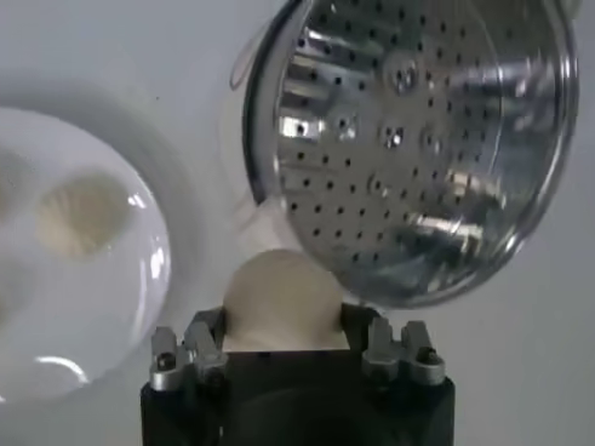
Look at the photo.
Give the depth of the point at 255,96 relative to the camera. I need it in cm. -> 32.2 centimetres
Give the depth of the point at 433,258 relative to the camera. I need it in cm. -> 41.5 centimetres
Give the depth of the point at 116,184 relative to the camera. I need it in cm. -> 42.2 centimetres
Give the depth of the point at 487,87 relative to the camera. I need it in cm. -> 43.0 centimetres
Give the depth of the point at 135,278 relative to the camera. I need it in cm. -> 45.1 centimetres
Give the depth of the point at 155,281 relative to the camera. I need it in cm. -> 45.5 centimetres
